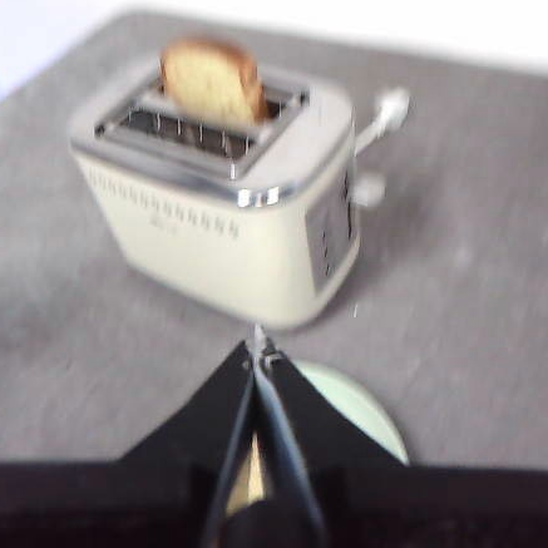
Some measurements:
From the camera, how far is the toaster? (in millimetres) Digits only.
432
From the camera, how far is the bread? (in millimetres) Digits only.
493
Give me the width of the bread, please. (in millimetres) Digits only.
68
